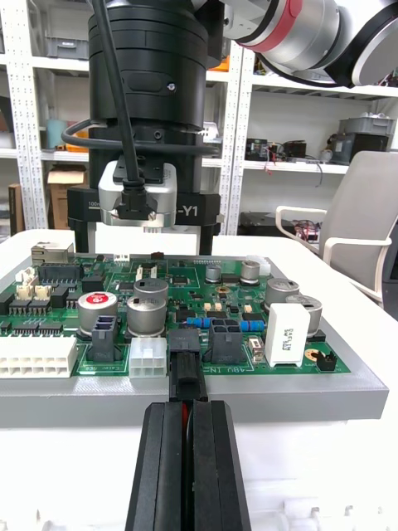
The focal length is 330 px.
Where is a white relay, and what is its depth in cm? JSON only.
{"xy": [286, 332], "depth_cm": 14.5}
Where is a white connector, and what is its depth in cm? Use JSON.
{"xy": [149, 358], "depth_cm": 13.5}
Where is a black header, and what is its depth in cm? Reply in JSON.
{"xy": [185, 342], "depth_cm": 14.1}
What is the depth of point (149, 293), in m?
0.169
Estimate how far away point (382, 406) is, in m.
0.140
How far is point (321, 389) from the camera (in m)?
0.137
